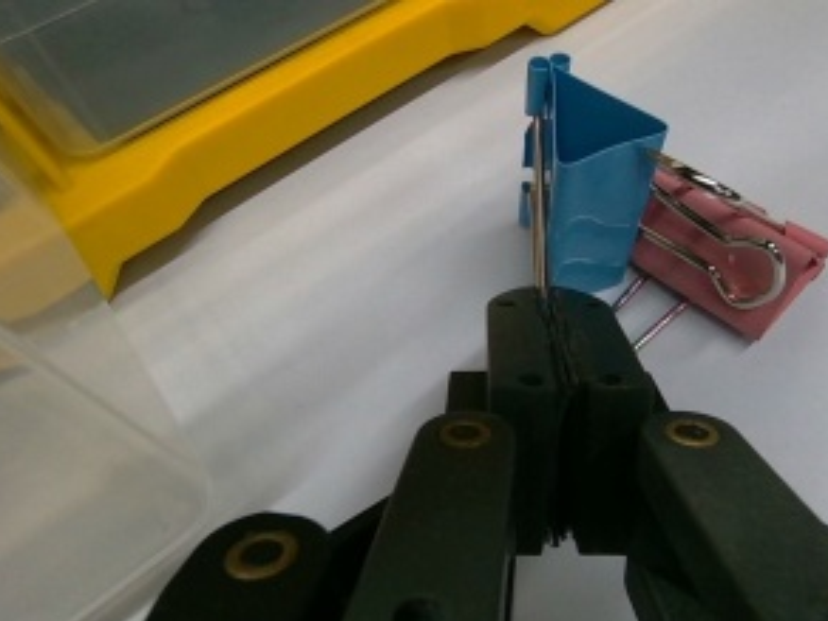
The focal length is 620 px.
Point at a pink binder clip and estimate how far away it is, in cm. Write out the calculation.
Position in the image: (735, 256)
Edges: (637, 244), (779, 315)
Size in the image = √((779 - 637)² + (315 - 244)²) = 159 px
Physical size ≈ 3.0 cm
Depth = focal length × physical size / size in the image = 620 × 3.0 / 159 = 11.7 cm
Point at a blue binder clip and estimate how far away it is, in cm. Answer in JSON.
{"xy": [596, 182], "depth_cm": 9.4}
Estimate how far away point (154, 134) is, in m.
0.136
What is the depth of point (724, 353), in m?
0.122
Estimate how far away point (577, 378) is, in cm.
8.0
